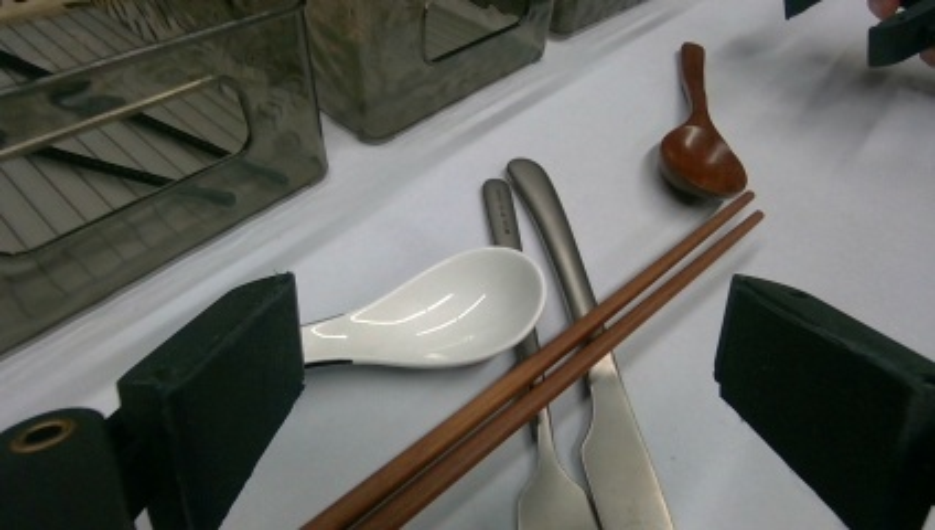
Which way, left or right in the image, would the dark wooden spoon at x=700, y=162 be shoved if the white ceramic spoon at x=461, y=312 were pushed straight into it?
right
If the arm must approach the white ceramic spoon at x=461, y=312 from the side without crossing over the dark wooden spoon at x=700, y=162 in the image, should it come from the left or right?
left
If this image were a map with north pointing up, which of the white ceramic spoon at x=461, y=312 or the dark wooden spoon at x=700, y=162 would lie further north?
the dark wooden spoon
